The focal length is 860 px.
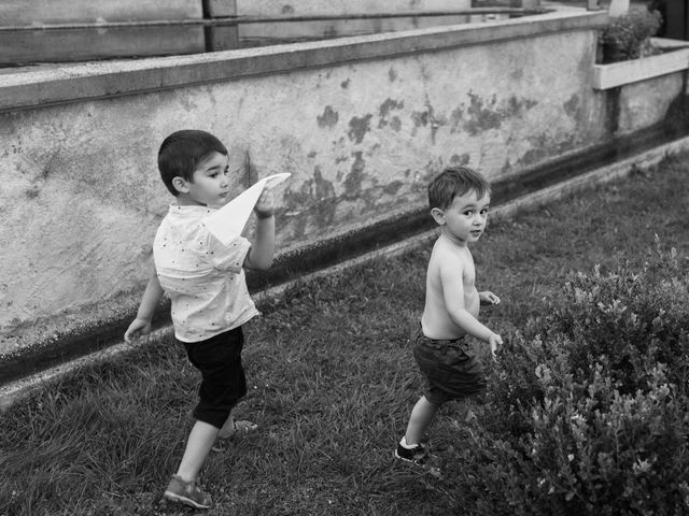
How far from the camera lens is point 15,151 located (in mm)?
3723

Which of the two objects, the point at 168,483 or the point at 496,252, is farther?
the point at 496,252

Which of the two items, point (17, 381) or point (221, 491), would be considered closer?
point (221, 491)

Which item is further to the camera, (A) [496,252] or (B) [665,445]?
(A) [496,252]

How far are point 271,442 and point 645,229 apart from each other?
11.0 ft

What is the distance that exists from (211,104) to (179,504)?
2.10 m

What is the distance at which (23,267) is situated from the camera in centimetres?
384

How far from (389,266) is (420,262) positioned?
232 mm

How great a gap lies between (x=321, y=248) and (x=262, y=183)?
89.3 inches

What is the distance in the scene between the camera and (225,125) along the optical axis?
4.53 m

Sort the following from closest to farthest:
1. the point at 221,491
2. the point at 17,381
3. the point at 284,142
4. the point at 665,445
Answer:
the point at 665,445, the point at 221,491, the point at 17,381, the point at 284,142

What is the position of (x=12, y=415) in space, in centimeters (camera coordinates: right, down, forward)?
(-143, 68, 372)

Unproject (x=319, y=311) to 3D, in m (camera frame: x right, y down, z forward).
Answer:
(-0.14, 0.29, 4.71)

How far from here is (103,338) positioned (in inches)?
167

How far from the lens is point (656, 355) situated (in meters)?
2.86

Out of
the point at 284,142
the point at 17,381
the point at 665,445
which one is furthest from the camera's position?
the point at 284,142

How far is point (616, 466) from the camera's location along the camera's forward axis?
2.38 metres

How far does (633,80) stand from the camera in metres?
7.21

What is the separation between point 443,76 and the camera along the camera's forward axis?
225 inches

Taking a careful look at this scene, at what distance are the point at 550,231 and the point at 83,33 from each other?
3.29 meters

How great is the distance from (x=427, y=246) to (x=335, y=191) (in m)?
0.81

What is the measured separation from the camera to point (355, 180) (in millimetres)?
5340

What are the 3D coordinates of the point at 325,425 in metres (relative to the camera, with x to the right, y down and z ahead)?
(-0.08, 0.71, 3.67)
